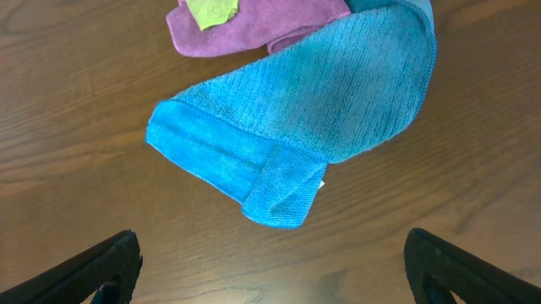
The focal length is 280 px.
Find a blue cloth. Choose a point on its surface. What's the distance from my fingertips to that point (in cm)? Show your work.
Where the fingertips would meet: at (267, 251), depth ≈ 9.5 cm
Blue cloth: at (254, 130), depth ≈ 27.2 cm
Ahead = object depth - fingertip depth = 27.2 - 9.5 = 17.7 cm
Right of the fingertips ≈ -1.3 cm
Down from the fingertips ≈ -5.5 cm
Total distance = √(ahead² + right² + down²) = √(17.7² + (-1.3)² + (-5.5)²) = 18.6 cm
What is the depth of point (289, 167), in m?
0.24
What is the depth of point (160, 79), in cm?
31.8
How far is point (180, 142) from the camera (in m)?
0.29
